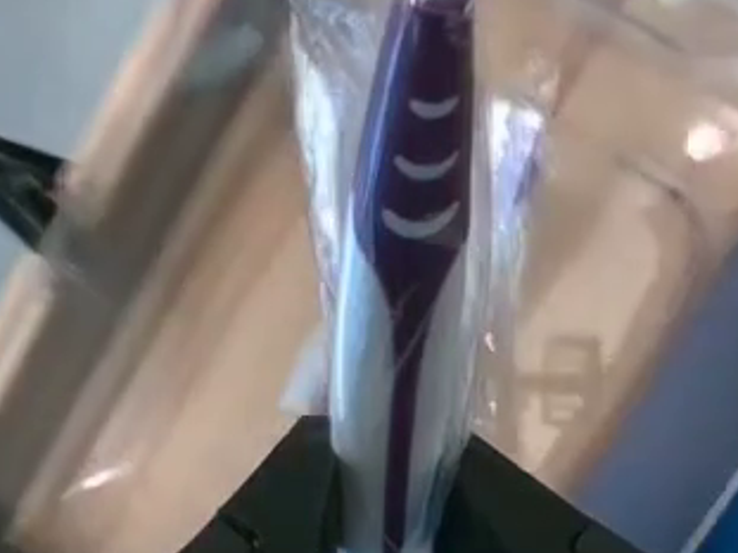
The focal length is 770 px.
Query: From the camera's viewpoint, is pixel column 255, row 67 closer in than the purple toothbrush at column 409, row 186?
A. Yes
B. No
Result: B. No
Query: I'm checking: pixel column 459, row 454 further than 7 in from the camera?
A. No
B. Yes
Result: A. No
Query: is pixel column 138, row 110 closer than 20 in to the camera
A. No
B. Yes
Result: B. Yes
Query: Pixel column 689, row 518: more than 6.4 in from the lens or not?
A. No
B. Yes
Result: B. Yes
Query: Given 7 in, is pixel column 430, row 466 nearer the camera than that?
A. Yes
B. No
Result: A. Yes
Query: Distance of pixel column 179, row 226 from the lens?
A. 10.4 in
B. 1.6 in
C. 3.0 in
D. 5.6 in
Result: A. 10.4 in
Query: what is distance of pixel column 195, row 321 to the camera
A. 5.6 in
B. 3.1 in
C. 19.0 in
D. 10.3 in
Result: D. 10.3 in
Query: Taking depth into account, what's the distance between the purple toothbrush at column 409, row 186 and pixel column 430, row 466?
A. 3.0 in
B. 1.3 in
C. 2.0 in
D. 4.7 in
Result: B. 1.3 in
